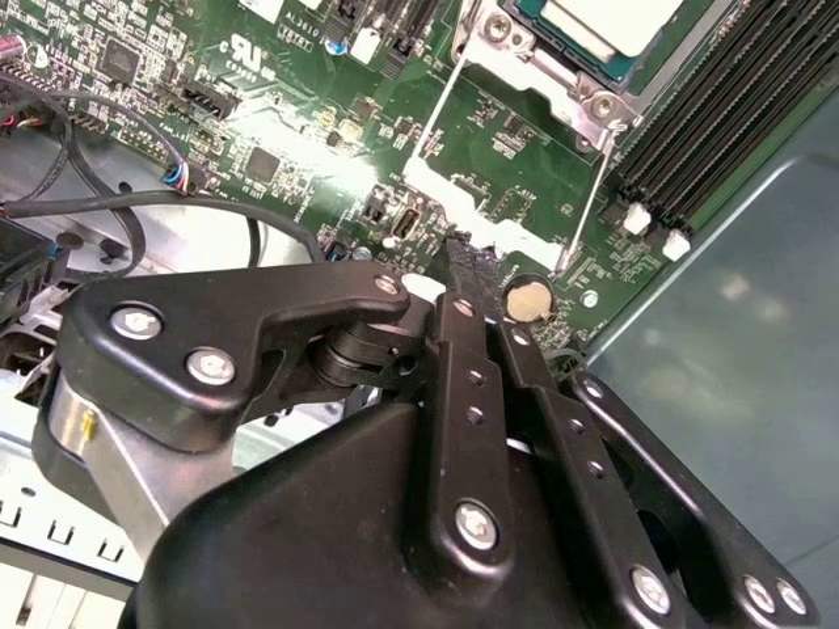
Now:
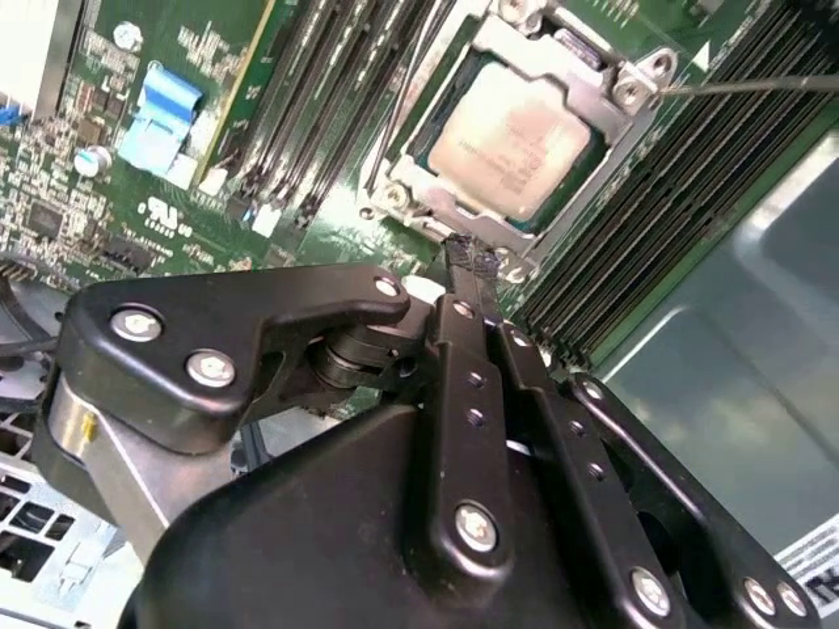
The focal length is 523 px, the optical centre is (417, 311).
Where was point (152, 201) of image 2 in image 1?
[235, 38]
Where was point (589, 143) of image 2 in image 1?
out of view
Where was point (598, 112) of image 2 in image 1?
out of view
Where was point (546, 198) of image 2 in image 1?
[657, 31]
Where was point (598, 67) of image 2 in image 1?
out of view
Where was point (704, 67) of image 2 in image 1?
out of view
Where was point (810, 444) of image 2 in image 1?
out of view
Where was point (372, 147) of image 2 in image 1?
out of view
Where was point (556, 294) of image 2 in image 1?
[656, 150]
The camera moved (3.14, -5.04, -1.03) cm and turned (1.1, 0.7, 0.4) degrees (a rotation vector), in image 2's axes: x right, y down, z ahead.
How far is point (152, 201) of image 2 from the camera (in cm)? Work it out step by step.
Match in image 1: (235, 38)
Lens distortion: small
With the camera's turn undone = (235, 38) rotated by (-1.1, -0.7, -0.4) degrees = (228, 51)
Disparity in y = 51 - 201 = -150 px
Pixels from centre = 51 - 311 = -260 px
Depth = (focal length * move down - pixels from centre * move ahead) / disparity = (523 * (-5.04) - (-260) * (-1.03)) / (-150) = (-2635.92 - 267.8) / (-150) = -2903.72 / (-150) = 19.4 cm
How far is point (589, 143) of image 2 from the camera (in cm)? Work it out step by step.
Match in image 1: out of view, so can't triangulate
Estimated depth ≈ 17.3 cm
